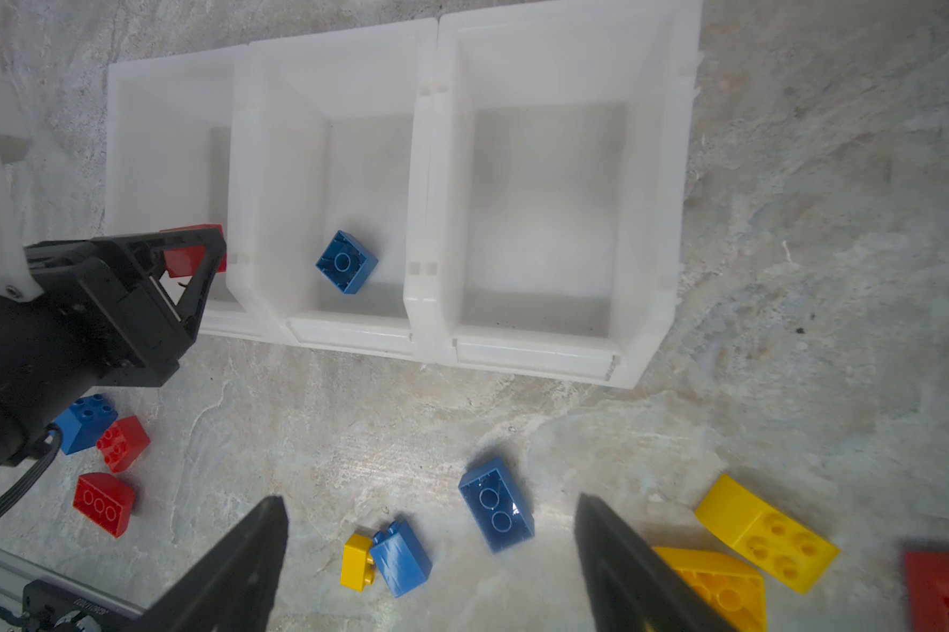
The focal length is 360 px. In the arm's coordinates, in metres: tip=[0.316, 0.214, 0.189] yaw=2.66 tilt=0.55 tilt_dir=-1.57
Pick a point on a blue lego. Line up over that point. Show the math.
Blue lego: at (488, 488)
Where the gripper would land: (497, 389)
Gap right in the image ≈ -0.005 m
Gap up in the image ≈ -0.060 m
Image right, in the arm's axes = (cos(yaw), sin(yaw)) = (cos(2.66), sin(2.66)) = (-0.886, 0.463)
Image up, in the arm's axes = (-sin(yaw), cos(yaw)) = (-0.463, -0.886)
Move = gap right × image right + gap up × image up = -0.005 × (-0.886, 0.463) + (-0.060) × (-0.463, -0.886) = (0.032, 0.051) m
Goal = tip + move = (0.316, 0.214) + (0.032, 0.051) = (0.348, 0.265) m
Length of the move = √(0.032² + 0.051²) = 0.060 m
Already lined up (within 0.02 m)? 0.060 ≥ 0.02, so no
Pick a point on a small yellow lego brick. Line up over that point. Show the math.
Small yellow lego brick: at (773, 542)
Where the gripper would land: (497, 389)
Gap right in the image ≈ 0.156 m
Gap up in the image ≈ -0.071 m
Image right, in the arm's axes = (cos(yaw), sin(yaw)) = (cos(2.66), sin(2.66)) = (-0.886, 0.463)
Image up, in the arm's axes = (-sin(yaw), cos(yaw)) = (-0.463, -0.886)
Move = gap right × image right + gap up × image up = 0.156 × (-0.886, 0.463) + (-0.071) × (-0.463, -0.886) = (-0.105, 0.135) m
Goal = tip + move = (0.316, 0.214) + (-0.105, 0.135) = (0.211, 0.349) m
Length of the move = √((-0.105)² + 0.135²) = 0.171 m
Already lined up (within 0.02 m)? 0.171 ≥ 0.02, so no
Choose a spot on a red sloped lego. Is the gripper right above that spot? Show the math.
Red sloped lego: at (103, 499)
Where the gripper would land: (497, 389)
Gap right in the image ≈ -0.376 m
Gap up in the image ≈ -0.113 m
Image right, in the arm's axes = (cos(yaw), sin(yaw)) = (cos(2.66), sin(2.66)) = (-0.886, 0.463)
Image up, in the arm's axes = (-sin(yaw), cos(yaw)) = (-0.463, -0.886)
Move = gap right × image right + gap up × image up = -0.376 × (-0.886, 0.463) + (-0.113) × (-0.463, -0.886) = (0.385, -0.074) m
Goal = tip + move = (0.316, 0.214) + (0.385, -0.074) = (0.701, 0.140) m
Length of the move = √(0.385² + (-0.074)²) = 0.392 m
Lined up (within 0.02 m)? 0.392 ≥ 0.02, so no
